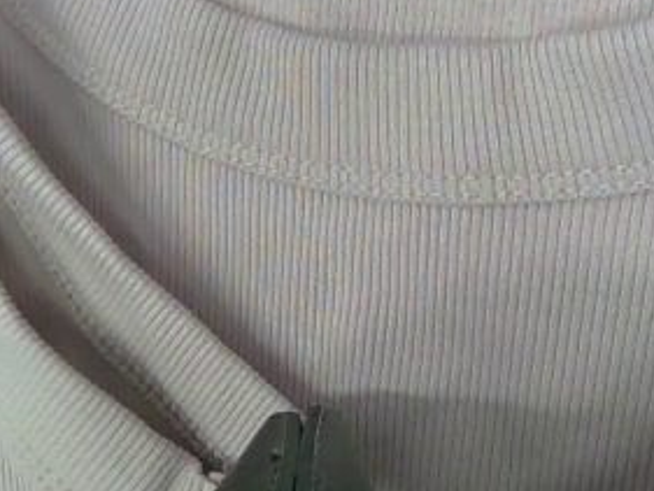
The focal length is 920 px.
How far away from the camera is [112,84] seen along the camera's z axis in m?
0.156

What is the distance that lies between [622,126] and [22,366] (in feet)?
0.328

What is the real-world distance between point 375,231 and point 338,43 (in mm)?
30

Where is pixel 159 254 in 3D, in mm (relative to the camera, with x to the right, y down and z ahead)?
(-28, 2, 157)

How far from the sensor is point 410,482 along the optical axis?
0.484 feet

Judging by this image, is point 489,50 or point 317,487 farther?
point 489,50

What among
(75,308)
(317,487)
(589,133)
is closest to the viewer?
(317,487)

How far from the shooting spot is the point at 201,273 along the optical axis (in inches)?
6.11

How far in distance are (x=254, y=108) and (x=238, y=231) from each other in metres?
0.020

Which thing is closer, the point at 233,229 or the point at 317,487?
the point at 317,487

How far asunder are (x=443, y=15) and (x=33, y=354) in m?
0.083

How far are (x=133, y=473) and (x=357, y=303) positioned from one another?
4.5 centimetres

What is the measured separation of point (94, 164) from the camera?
6.29 inches

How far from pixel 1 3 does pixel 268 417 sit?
85mm

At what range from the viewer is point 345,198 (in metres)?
0.146

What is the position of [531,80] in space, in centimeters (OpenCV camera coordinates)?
(3.0, -2.4, 13.7)

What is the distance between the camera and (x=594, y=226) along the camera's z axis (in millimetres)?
135

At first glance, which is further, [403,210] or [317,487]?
[403,210]

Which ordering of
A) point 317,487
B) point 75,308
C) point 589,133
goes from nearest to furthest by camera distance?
point 317,487 < point 589,133 < point 75,308

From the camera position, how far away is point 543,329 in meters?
0.139

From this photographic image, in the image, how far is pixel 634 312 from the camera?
13.5cm

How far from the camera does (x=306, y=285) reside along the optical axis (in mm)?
150

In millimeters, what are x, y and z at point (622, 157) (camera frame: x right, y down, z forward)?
(42, -13, 133)
